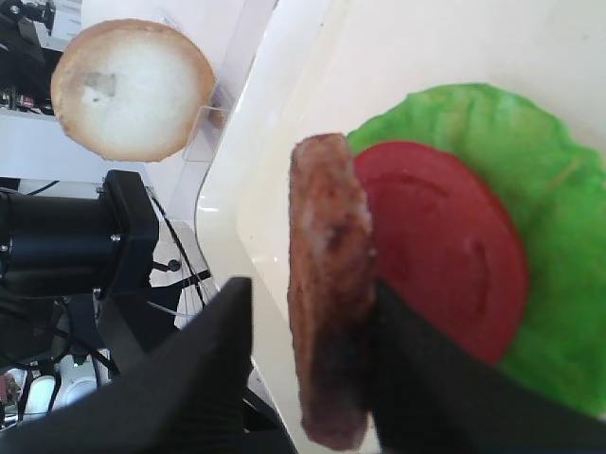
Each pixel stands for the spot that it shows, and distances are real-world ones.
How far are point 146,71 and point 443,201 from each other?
21.7cm

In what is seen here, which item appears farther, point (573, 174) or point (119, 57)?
point (119, 57)

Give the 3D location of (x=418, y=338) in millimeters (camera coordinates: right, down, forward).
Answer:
(21, 23, 86)

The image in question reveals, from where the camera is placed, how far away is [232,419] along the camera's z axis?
10.0 centimetres

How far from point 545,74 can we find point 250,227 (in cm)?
18.7

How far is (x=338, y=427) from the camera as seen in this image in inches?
4.38

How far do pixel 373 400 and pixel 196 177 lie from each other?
9.09 inches

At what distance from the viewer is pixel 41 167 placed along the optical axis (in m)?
0.927

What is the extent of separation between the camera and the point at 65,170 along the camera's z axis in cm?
96.0

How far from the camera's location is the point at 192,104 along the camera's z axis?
0.313 meters

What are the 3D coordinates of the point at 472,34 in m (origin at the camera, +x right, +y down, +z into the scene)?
(0.061, -0.065, 0.171)

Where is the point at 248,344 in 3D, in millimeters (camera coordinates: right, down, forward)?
(-14, 34, 117)

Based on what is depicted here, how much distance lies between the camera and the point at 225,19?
320 mm

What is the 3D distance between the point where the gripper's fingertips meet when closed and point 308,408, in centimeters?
2.5

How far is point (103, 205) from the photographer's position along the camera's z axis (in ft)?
1.505

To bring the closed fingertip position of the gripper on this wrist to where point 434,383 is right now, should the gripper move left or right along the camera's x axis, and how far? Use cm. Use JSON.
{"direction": "right", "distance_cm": 2.0}

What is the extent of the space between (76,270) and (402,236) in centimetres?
38.5

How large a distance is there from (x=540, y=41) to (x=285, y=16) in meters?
0.132

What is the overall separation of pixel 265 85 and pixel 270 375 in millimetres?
156

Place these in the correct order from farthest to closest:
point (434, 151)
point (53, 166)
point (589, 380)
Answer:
1. point (53, 166)
2. point (434, 151)
3. point (589, 380)

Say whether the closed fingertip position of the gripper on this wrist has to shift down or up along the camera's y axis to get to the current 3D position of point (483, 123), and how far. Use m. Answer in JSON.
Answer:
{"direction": "up", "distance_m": 0.053}

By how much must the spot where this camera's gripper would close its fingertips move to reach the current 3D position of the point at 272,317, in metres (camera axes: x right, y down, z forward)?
(-0.018, 0.034, 0.138)

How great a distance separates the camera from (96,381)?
3.295m

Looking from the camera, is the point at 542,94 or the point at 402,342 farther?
the point at 542,94

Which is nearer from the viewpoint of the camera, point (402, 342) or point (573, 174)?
point (402, 342)

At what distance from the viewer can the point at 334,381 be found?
0.353 ft

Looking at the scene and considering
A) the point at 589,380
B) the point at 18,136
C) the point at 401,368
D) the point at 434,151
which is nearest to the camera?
the point at 401,368
